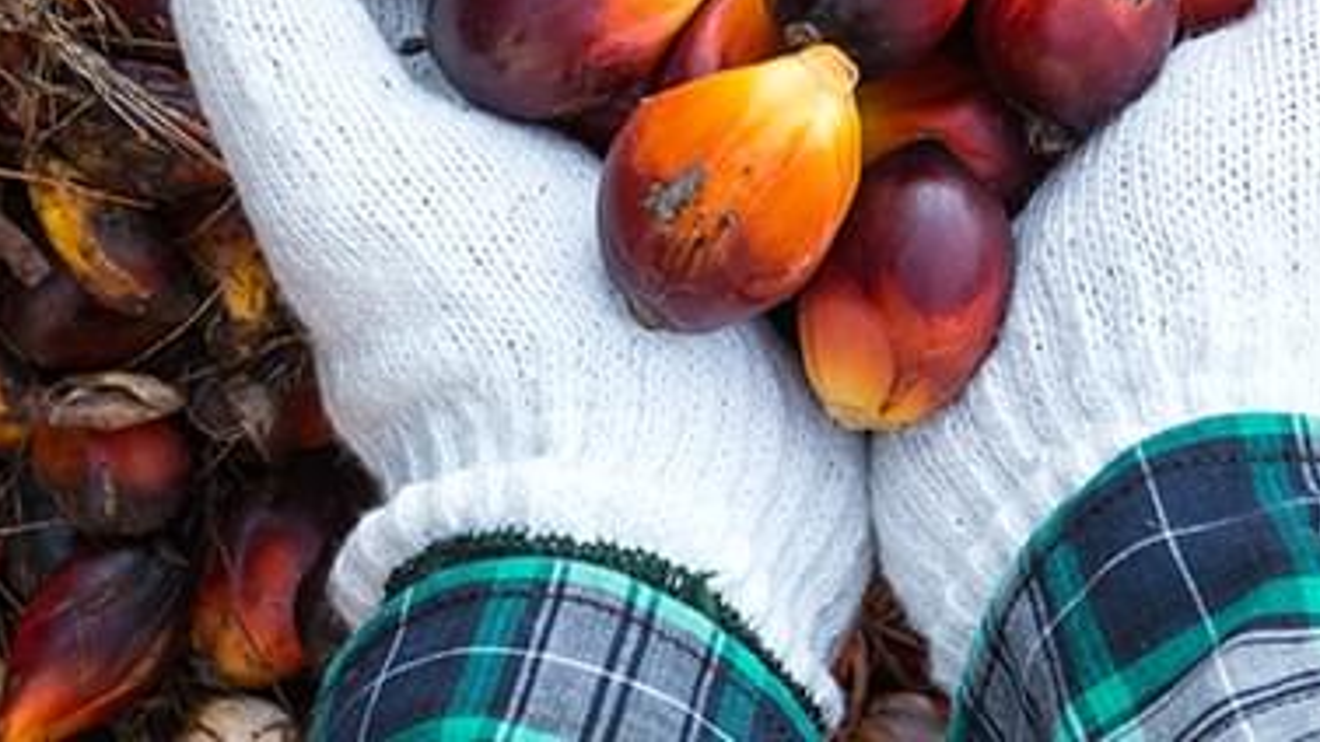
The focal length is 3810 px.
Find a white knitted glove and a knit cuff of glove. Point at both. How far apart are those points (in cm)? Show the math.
White knitted glove: at (1230, 166), depth ≈ 59.8 cm
Knit cuff of glove: at (610, 544), depth ≈ 57.1 cm
Gap in the image plane ≈ 11.1 cm
Depth gap = 59.8 - 57.1 = 2.7 cm
Total distance = √(gap in the image plane² + depth gap²) = √(11.1² + 2.7²) = 11.4 cm
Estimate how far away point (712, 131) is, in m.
0.567
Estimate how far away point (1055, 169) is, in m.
0.616
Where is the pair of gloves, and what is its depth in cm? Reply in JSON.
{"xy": [723, 421], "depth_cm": 59.7}
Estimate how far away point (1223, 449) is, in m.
0.573
